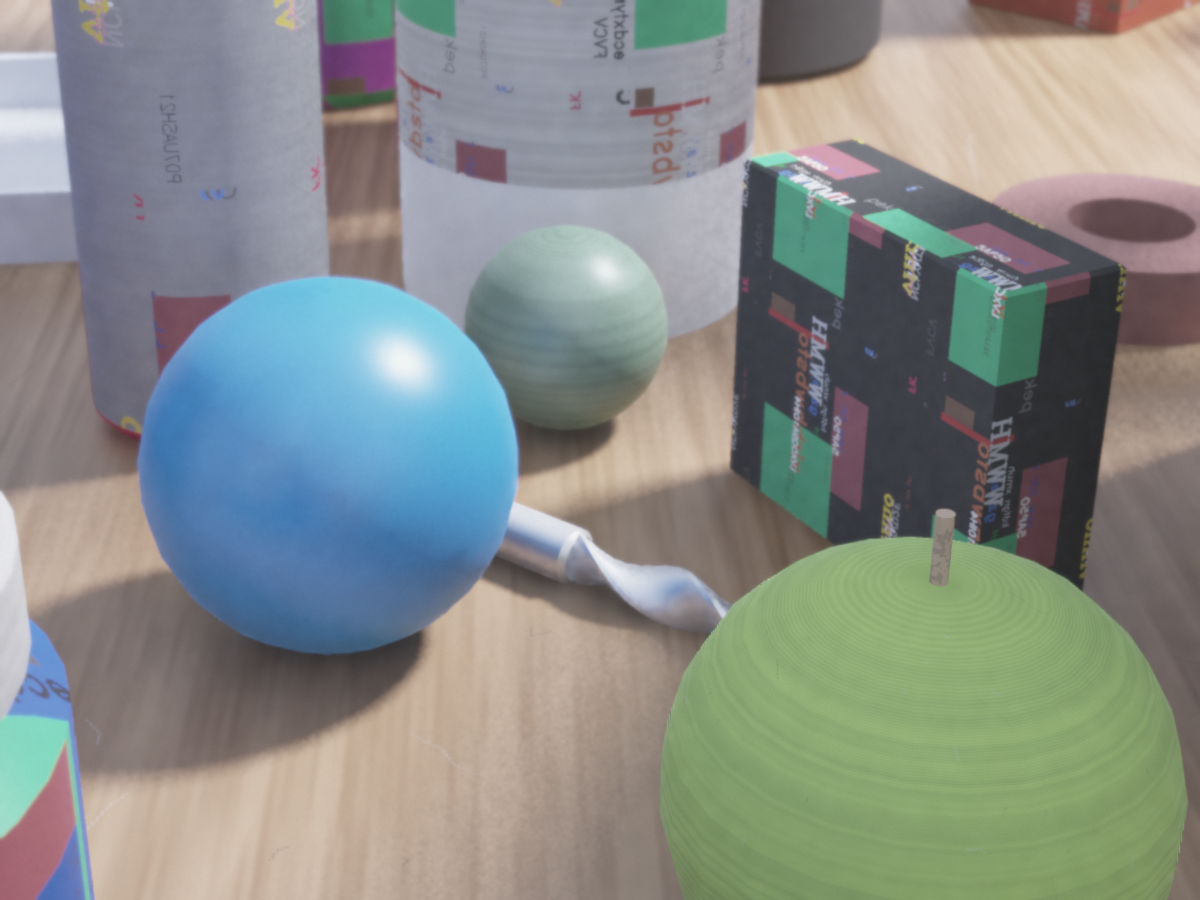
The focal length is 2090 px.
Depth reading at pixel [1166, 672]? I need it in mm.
376 millimetres.
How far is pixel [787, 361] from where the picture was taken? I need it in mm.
415 millimetres.
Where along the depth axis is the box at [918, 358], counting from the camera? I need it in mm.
377 millimetres.
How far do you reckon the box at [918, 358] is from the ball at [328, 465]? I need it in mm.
110 millimetres.
